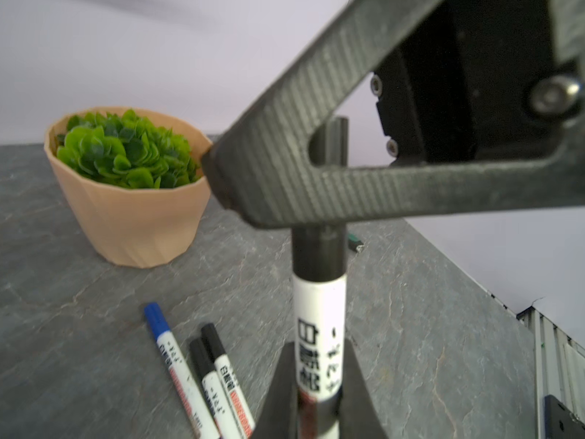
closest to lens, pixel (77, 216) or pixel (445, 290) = Pixel (77, 216).
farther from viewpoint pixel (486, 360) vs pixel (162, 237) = Pixel (486, 360).
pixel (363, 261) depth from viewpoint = 42.9 centimeters.
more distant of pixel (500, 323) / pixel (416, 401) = Pixel (500, 323).
